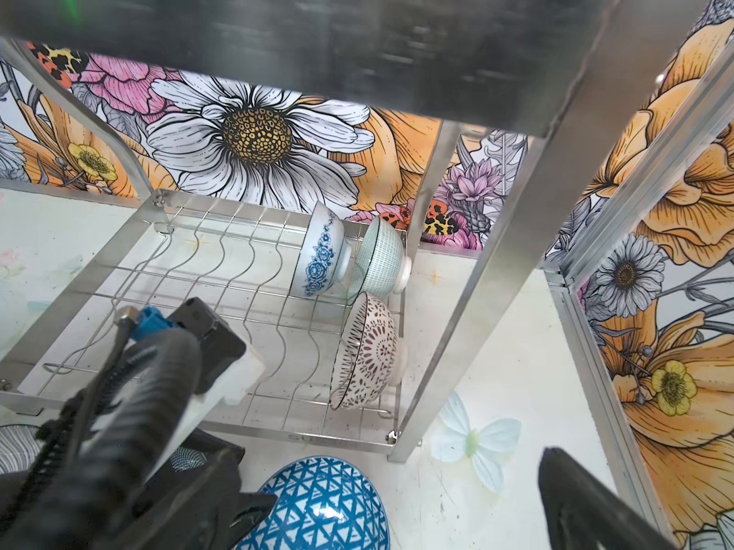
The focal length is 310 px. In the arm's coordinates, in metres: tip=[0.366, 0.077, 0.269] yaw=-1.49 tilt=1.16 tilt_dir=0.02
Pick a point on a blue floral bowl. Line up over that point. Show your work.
Blue floral bowl: at (328, 512)
Spot straight below the gripper: (354, 526)
Gap right in the image ≈ -0.020 m
Gap up in the image ≈ 0.008 m
Image right, in the arm's axes = (cos(yaw), sin(yaw)) = (cos(-1.49), sin(-1.49)) = (0.081, -0.997)
Image up, in the arm's axes = (-sin(yaw), cos(yaw)) = (0.997, 0.081)
Move = gap right × image right + gap up × image up = -0.020 × (0.081, -0.997) + 0.008 × (0.997, 0.081) = (0.006, 0.021) m
Target = tip + move = (0.366, 0.077) + (0.006, 0.021) = (0.372, 0.098) m
Distance to move = √(0.006² + 0.021²) = 0.022 m
Lined up before the move (within 0.02 m)? 0.022 ≥ 0.02, so no
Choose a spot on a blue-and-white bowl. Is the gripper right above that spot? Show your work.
Blue-and-white bowl: at (325, 254)
Spot straight below the gripper: (354, 526)
Gap right in the image ≈ -0.049 m
Gap up in the image ≈ 0.231 m
Image right, in the arm's axes = (cos(yaw), sin(yaw)) = (cos(-1.49), sin(-1.49)) = (0.081, -0.997)
Image up, in the arm's axes = (-sin(yaw), cos(yaw)) = (0.997, 0.081)
Move = gap right × image right + gap up × image up = -0.049 × (0.081, -0.997) + 0.231 × (0.997, 0.081) = (0.226, 0.068) m
Target = tip + move = (0.366, 0.077) + (0.226, 0.068) = (0.592, 0.145) m
Distance to move = √(0.226² + 0.068²) = 0.236 m
Lined up (within 0.02 m)? 0.236 ≥ 0.02, so no
